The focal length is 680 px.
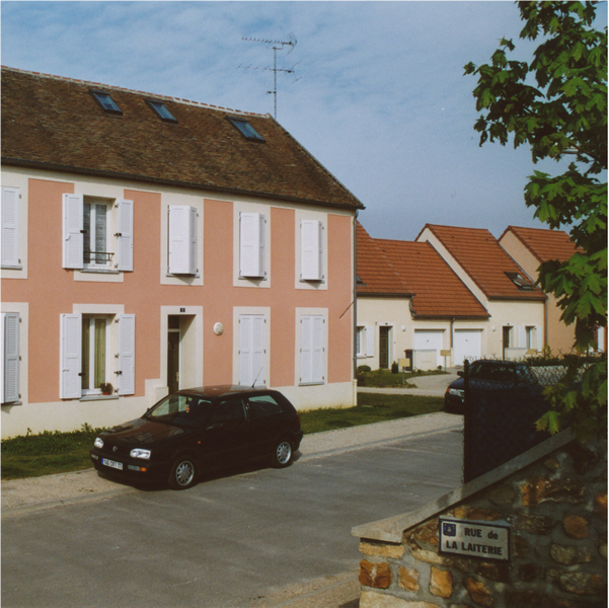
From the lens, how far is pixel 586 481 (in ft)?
16.0

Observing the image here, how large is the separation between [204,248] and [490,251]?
26.8m

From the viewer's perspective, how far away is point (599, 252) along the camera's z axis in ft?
11.1

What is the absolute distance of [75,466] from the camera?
12.3 metres

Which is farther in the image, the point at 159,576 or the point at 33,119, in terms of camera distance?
the point at 33,119

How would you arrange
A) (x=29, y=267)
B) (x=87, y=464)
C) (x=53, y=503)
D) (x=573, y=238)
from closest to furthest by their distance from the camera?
(x=573, y=238), (x=53, y=503), (x=87, y=464), (x=29, y=267)

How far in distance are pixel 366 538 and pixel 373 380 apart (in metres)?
24.0

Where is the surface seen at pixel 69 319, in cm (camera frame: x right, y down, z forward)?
(-529, 35, 1528)

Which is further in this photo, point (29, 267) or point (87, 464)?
point (29, 267)

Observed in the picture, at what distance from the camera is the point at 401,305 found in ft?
109

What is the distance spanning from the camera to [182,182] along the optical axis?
16984 mm

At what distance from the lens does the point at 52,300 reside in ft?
49.7

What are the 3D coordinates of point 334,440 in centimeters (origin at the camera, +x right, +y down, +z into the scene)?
(69, 309, 1541)

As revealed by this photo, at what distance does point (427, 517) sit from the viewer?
5305 millimetres

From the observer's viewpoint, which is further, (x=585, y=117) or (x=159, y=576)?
(x=159, y=576)

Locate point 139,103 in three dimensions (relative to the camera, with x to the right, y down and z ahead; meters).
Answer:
(-4.82, -5.84, 19.81)

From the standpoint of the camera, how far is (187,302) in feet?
56.6

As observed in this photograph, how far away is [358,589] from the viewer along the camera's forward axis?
262 inches

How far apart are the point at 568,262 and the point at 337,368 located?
55.7ft

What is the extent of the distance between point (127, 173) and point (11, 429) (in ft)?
20.7

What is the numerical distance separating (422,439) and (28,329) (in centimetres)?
927

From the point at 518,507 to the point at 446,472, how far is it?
24.7 ft

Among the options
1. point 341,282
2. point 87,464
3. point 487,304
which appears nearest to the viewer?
point 87,464
